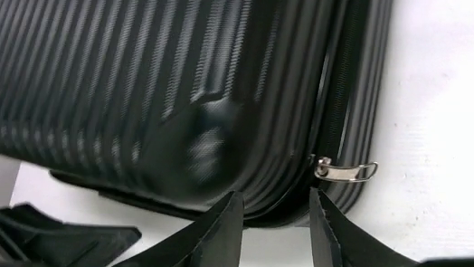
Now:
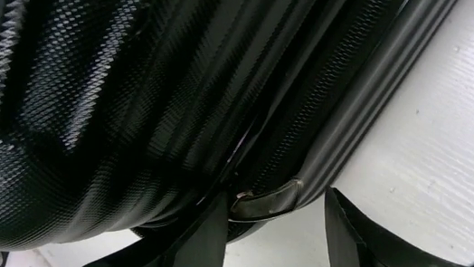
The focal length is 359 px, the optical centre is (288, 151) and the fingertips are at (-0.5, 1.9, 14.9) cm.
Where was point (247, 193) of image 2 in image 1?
[322, 157]
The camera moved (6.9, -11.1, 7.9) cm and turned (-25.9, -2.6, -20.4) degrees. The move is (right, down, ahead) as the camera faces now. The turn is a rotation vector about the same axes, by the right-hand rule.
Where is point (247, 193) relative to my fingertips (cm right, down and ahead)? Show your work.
Same point in image 1: (322, 157)
Lens distortion: small
With the camera's turn undone = (322, 157) rotated by (25.9, 2.6, 20.4) degrees = (369, 4)
Shift in y = 4 − 193 = -189 px
Pixels from centre = 4 − 151 = -147 px
Depth = (focal length × move down − pixels from centre × move ahead) / shift = (359 × (-11.1) − (-147) × 7.9) / (-189) = (-3984.9 − (-1161.3)) / (-189) = -2823.6 / (-189) = 14.9 cm
Right of the camera = (x − centre x) × depth / focal length = (247 − 288) × 14.9 / 359 = -1.7 cm
Down from the camera = (y − centre y) × depth / focal length = (193 − 151) × 14.9 / 359 = 1.7 cm
Offset = (right, down, depth) − fingertips = (-1.7, 1.7, 14.9) − (-0.5, 1.9, 14.9) = (-1.2, -0.2, 0.0) cm
Is that point where the fingertips would close? yes
